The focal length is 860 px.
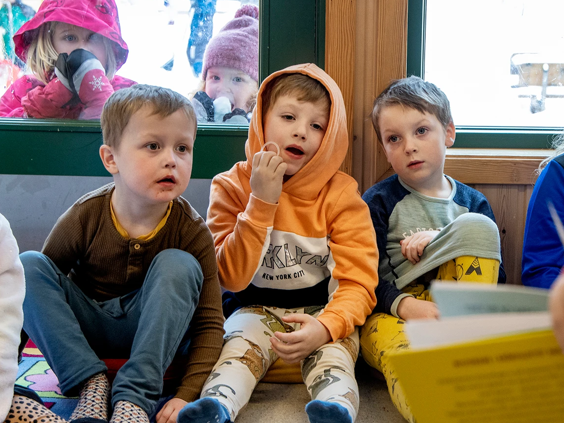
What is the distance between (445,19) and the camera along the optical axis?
86.7 inches

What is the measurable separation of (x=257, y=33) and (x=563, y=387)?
5.73ft

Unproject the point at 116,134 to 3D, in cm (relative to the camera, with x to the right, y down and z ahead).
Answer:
(-34, -16, 184)

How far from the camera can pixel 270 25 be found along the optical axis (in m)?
2.19

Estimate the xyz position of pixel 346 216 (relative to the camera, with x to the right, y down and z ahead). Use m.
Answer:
(0.15, 0.01, 1.92)

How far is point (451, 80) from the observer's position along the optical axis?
2.24 metres

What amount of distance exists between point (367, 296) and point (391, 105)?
17.7 inches

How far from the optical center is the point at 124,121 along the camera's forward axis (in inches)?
71.7

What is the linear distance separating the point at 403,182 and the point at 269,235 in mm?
359

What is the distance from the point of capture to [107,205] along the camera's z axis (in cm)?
188

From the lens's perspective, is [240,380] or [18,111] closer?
[240,380]

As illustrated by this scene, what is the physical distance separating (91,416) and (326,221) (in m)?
0.65

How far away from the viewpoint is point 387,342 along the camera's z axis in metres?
1.81

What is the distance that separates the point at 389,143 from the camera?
1982mm

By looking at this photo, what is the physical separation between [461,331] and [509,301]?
4cm

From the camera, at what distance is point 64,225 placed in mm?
1863

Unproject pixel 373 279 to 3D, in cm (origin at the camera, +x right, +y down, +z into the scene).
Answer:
(20, 15, 188)

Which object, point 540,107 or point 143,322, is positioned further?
point 540,107

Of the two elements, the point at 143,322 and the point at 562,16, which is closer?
the point at 143,322

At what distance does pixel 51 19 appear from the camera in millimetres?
2212

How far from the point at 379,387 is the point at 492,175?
2.01ft
